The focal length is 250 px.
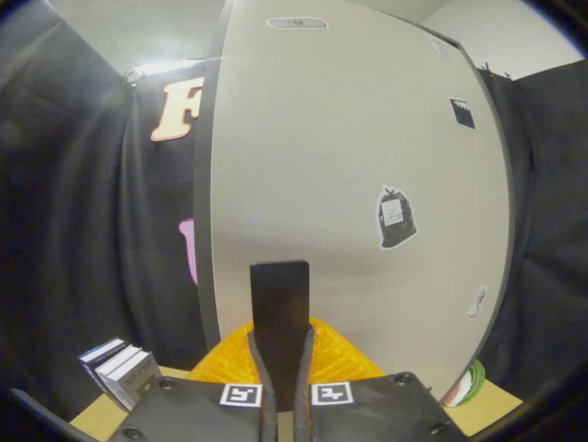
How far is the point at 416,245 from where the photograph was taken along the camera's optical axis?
0.607 ft

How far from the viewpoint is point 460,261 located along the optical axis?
197 mm

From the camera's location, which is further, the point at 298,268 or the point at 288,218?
the point at 288,218

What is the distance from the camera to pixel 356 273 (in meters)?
0.177

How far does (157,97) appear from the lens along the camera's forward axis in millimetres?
674

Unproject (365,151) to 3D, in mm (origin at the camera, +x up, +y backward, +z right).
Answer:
(60, -173, 54)

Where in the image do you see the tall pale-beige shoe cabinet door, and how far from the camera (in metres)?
[325, 185], 0.169 metres

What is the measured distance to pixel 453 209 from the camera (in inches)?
7.52

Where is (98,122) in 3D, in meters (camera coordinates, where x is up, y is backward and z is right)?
(0.371, -0.556, -0.645)

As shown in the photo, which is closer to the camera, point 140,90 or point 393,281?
point 393,281

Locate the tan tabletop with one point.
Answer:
[100,417]

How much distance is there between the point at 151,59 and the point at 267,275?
3.948ft

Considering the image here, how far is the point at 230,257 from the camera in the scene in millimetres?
162

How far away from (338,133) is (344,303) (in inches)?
5.77

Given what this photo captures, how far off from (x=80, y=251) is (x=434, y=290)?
82.4 centimetres

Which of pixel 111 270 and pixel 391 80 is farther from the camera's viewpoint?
pixel 111 270

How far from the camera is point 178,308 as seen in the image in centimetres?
64.6

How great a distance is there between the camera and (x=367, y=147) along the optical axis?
0.568 feet

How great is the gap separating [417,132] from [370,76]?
0.070 metres
